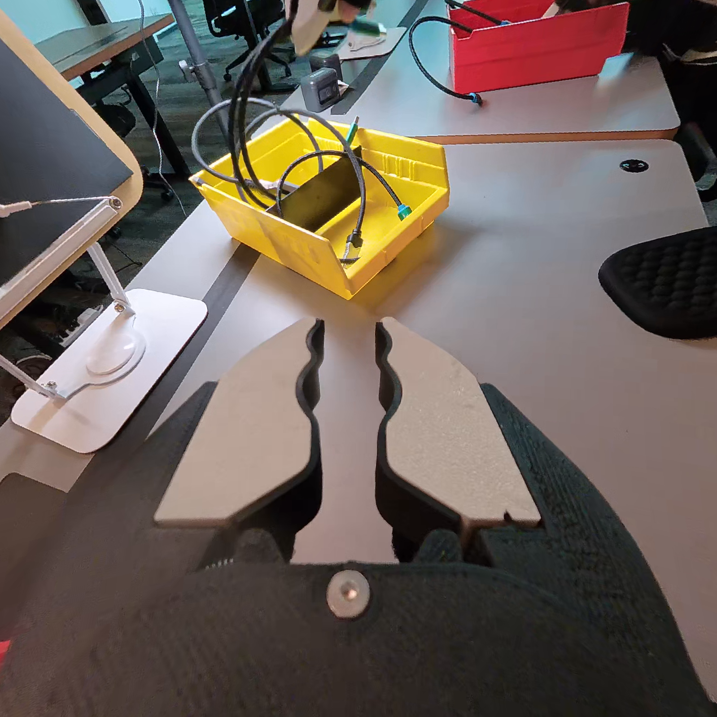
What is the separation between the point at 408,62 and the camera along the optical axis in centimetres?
87.2

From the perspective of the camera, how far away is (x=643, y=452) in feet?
1.01

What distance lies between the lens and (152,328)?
1.565ft

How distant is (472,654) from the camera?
1.81 inches

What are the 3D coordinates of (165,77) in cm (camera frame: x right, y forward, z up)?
(-203.6, 365.8, 295.1)

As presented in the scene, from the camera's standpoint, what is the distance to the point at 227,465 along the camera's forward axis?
0.07 m

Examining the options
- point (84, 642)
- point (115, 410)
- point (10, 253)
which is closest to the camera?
point (84, 642)

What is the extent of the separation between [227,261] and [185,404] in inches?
20.06

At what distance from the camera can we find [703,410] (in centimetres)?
31.8

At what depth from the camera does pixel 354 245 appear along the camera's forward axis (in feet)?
1.57

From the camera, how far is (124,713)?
0.04 meters

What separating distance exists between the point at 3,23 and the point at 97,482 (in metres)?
0.43

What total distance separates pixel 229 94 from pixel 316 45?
1130mm

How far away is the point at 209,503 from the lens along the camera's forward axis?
0.07 meters

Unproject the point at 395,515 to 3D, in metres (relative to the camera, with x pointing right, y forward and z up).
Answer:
(0.007, 0.075, -0.032)

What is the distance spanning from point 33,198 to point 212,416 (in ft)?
1.27

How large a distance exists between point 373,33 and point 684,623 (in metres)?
0.53

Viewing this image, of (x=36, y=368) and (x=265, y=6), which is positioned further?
(x=265, y=6)

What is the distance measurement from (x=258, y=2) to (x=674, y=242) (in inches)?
153.33

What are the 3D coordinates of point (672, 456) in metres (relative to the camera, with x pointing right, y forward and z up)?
(0.254, 0.302, -0.079)

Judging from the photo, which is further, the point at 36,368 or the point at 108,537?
the point at 36,368

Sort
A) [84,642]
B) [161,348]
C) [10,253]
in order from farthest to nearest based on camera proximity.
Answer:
[161,348] > [10,253] > [84,642]

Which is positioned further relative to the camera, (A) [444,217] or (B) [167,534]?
(A) [444,217]
